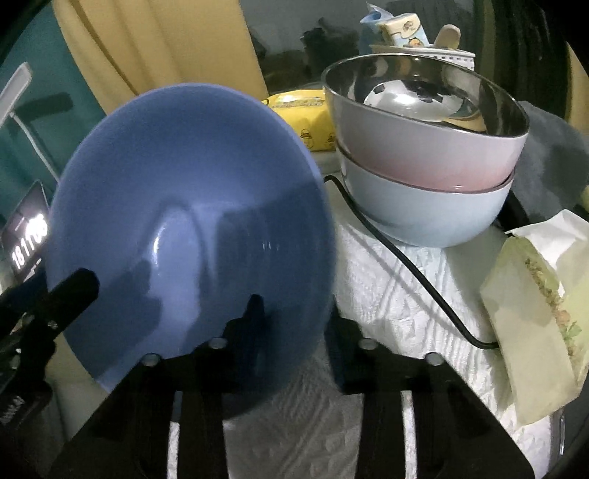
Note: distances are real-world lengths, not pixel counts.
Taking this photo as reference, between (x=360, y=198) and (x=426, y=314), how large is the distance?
7.8cm

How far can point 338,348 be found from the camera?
0.078 m

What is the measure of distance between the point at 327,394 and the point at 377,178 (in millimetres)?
112

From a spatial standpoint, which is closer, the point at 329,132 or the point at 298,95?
the point at 329,132

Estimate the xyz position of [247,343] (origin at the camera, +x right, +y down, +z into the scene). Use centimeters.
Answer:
(-1.7, 4.0, 8.0)

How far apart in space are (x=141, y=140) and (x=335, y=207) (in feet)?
0.516

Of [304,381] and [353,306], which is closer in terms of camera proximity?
[304,381]

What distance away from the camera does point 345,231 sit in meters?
0.166

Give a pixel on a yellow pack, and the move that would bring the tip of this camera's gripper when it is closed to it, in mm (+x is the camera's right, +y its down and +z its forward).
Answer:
[305,114], offset (11, -156, 63)

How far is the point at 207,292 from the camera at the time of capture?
145 millimetres

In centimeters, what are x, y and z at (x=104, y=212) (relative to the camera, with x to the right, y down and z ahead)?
(-13.8, -2.1, 12.3)

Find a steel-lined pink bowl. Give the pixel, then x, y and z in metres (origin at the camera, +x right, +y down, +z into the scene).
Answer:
(423, 125), at (0.044, -0.039, 0.060)

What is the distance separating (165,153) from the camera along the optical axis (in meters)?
0.129

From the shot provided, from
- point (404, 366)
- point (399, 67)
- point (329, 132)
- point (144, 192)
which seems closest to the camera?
point (404, 366)

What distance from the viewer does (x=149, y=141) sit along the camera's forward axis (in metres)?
0.118

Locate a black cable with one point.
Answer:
(421,278)

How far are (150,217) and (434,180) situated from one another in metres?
0.184

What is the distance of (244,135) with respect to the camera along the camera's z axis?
0.111 meters

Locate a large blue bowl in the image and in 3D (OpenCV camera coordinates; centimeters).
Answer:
[191,221], at (-7.5, -1.4, 15.8)

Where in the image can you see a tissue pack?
(533, 313)

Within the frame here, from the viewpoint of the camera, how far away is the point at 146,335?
122 millimetres

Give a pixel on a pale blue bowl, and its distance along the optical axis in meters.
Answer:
(423, 210), 0.089 meters

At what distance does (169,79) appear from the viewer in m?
0.203
